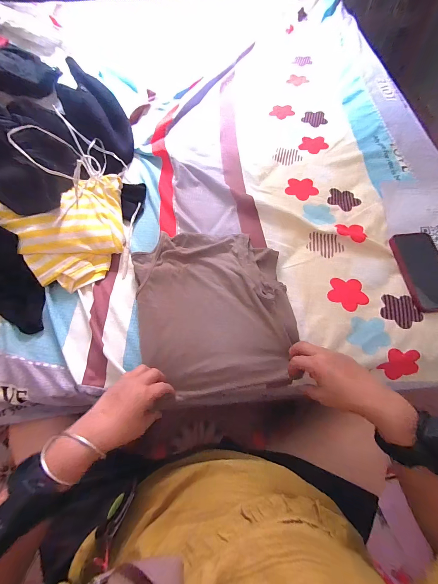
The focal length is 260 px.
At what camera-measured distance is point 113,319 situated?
464 mm

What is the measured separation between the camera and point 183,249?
50.0 cm

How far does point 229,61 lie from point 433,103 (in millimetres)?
1186

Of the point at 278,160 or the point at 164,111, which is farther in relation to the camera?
the point at 164,111

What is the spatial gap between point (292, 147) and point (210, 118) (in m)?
0.234

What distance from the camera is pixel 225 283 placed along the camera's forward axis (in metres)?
0.473

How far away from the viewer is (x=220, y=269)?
48.3cm

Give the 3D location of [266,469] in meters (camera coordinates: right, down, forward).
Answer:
(0.069, 0.257, 0.372)

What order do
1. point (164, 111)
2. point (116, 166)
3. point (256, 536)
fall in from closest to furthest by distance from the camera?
1. point (256, 536)
2. point (116, 166)
3. point (164, 111)

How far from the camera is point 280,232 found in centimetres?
53.2

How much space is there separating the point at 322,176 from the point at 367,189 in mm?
100

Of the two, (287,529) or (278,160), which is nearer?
(287,529)

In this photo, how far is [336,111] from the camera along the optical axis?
2.205 ft

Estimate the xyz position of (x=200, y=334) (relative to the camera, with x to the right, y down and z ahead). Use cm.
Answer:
(-3.2, 7.3, 43.8)

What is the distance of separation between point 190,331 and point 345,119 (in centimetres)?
66.5

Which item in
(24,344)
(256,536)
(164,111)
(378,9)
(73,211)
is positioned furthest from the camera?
(378,9)

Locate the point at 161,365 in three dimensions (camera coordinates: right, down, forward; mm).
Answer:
(-95, 122, 426)

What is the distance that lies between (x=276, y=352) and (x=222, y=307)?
0.386 ft

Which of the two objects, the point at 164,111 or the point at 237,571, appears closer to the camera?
the point at 237,571

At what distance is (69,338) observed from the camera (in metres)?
0.447

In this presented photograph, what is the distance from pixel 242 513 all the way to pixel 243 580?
0.067 m

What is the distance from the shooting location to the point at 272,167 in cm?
60.6

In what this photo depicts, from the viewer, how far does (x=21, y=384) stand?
41.9 cm
